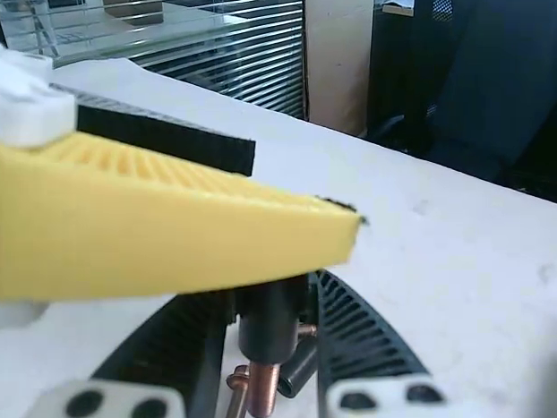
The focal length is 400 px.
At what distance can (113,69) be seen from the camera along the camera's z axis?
725mm

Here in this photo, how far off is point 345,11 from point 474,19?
1135 mm

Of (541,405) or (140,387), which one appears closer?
(140,387)

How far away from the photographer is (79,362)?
0.252m

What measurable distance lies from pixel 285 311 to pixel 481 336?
21.2 centimetres

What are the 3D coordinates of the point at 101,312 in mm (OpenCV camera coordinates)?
(-123, 72, 284)

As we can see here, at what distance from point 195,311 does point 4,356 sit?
0.218m

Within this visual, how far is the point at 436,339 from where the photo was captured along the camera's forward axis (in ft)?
0.892

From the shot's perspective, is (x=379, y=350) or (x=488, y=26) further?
(x=488, y=26)

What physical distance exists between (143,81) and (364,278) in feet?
1.765

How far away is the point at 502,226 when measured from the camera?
1.242 ft

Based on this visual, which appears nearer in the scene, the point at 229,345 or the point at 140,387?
the point at 140,387

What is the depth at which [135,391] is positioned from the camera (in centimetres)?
7.5

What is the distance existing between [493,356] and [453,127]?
0.474 meters

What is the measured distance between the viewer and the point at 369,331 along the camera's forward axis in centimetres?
9.7

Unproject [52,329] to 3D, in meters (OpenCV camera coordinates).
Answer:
(-0.150, 0.080, 0.271)

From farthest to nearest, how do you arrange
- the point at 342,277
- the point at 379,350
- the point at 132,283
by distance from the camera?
the point at 342,277, the point at 379,350, the point at 132,283

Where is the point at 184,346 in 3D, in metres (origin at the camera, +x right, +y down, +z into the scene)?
(-0.022, 0.032, 0.093)

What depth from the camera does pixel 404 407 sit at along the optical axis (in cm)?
7.2

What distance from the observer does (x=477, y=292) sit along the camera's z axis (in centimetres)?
30.9

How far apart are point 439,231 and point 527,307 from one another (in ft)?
0.316

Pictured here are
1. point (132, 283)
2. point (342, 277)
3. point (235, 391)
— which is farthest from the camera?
point (342, 277)

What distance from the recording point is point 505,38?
0.557m
